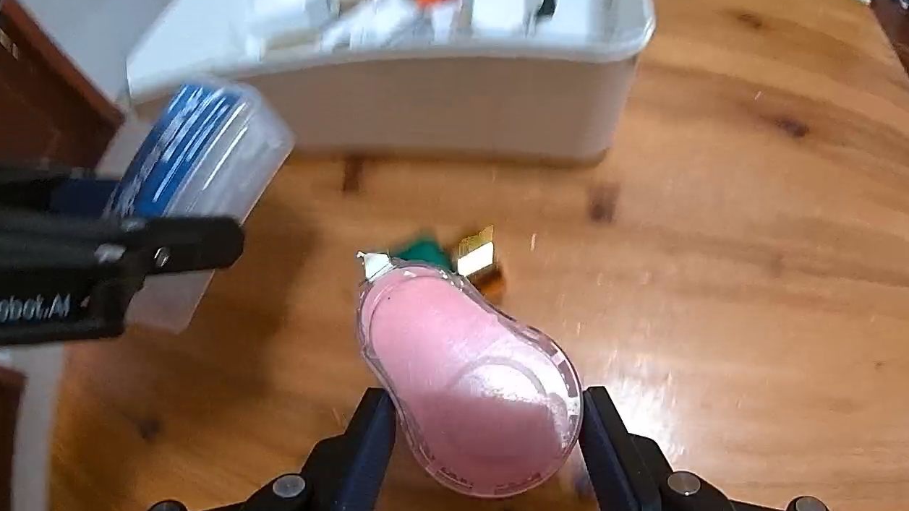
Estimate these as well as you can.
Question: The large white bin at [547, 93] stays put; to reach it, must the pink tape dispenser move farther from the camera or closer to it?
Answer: farther

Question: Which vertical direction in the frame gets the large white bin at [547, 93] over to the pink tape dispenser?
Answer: down

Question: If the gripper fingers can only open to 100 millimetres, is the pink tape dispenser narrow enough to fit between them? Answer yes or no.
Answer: yes

